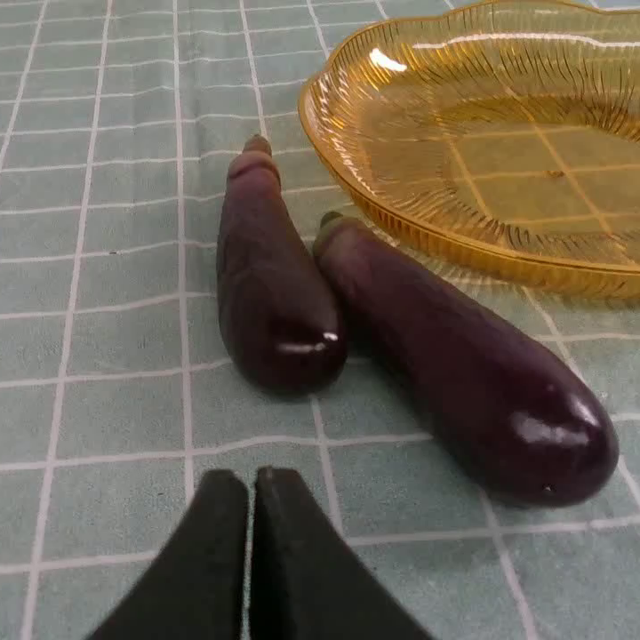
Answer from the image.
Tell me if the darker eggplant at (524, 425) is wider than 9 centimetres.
Nope
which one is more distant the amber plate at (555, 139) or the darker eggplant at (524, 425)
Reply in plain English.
Of the amber plate at (555, 139) and the darker eggplant at (524, 425), the more remote from the camera is the amber plate.
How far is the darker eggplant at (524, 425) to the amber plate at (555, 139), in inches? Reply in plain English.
The actual distance between the darker eggplant at (524, 425) and the amber plate at (555, 139) is close to 9.1 inches.
